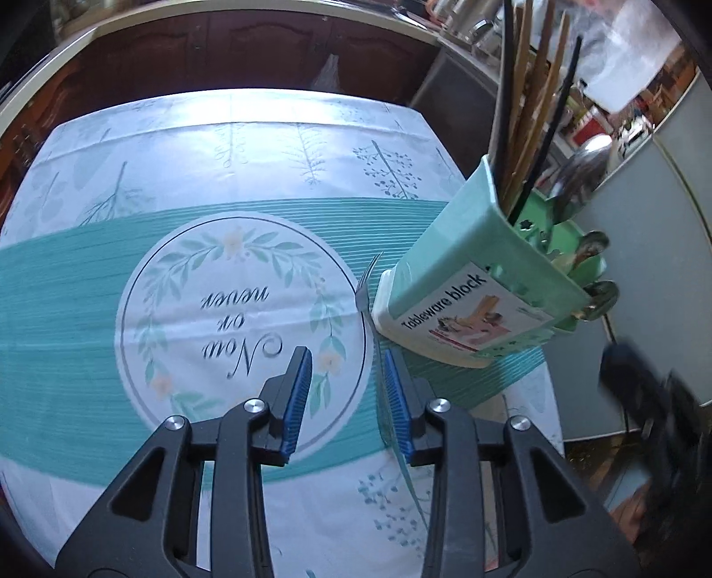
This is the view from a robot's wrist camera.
Depth reading at the spot at pixel <149, 403> (mm)?
121 millimeters

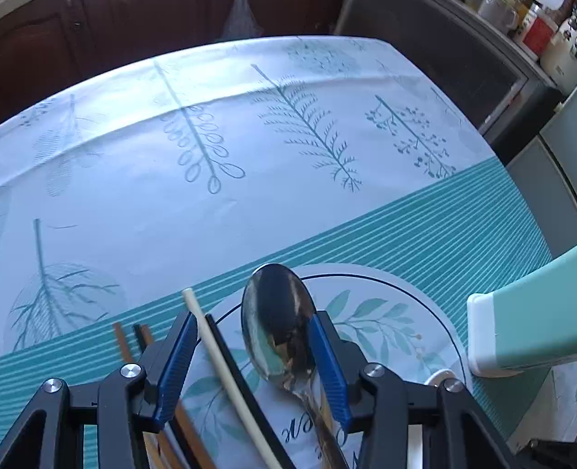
Depth reading at the spot at pixel <382, 395> (mm)?
68 millimeters

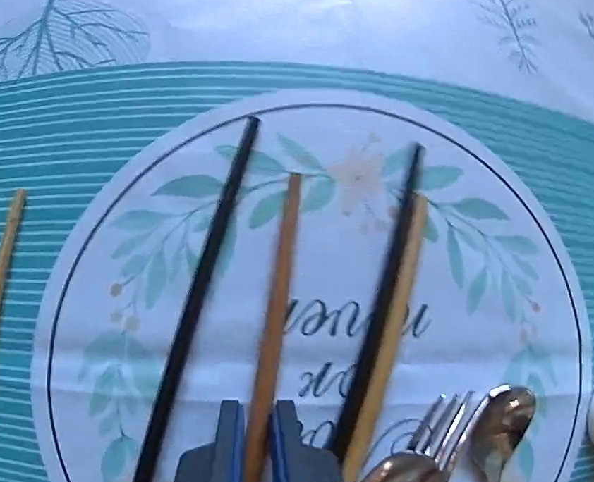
Depth reading at the spot at pixel <363, 194> (mm)?
138 millimeters

